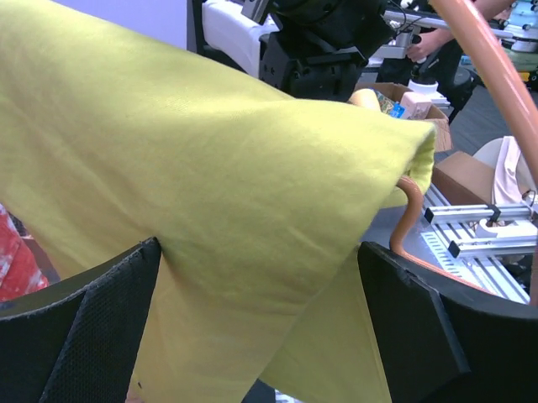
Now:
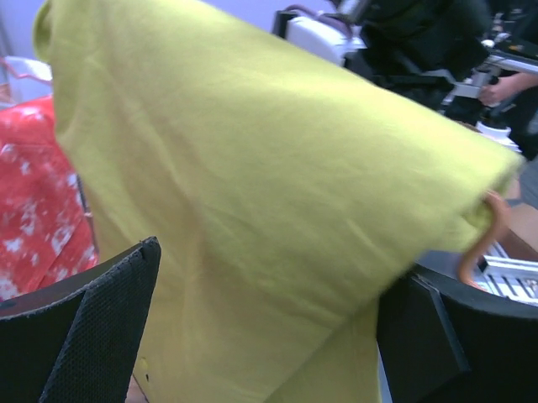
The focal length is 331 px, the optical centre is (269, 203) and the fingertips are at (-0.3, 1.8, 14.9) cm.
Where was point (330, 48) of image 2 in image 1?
[246, 31]
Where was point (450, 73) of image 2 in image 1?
[361, 50]
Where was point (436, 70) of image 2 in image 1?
[349, 48]
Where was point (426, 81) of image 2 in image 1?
[341, 58]
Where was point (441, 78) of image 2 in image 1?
[355, 53]
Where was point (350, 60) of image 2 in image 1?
[266, 45]
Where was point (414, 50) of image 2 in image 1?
[325, 32]
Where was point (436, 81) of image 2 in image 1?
[351, 56]
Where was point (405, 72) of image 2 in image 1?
[320, 52]
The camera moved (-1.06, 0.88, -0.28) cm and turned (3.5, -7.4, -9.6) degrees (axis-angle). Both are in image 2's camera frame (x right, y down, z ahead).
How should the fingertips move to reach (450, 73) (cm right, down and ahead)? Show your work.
In image 1: (361, 50)
Lens distortion: too large to triangulate
Estimated depth ~ 24.7 cm
Right of the camera ~ 13.7 cm
Down from the camera ~ -9.8 cm
From the fingertips = (right, down, depth) - fingertips = (13.7, -9.8, 24.7) - (-0.3, 1.8, 14.9) = (14.0, -11.6, 9.8) cm
Would closing now pinch that exact spot? no
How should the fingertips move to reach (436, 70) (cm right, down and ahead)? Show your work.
In image 1: (349, 48)
Lens distortion: too large to triangulate
Estimated depth ~ 24.4 cm
Right of the camera ~ 12.5 cm
Down from the camera ~ -9.9 cm
From the fingertips = (right, down, depth) - fingertips = (12.5, -9.9, 24.4) - (-0.3, 1.8, 14.9) = (12.8, -11.7, 9.5) cm
Would closing now pinch that exact spot? no
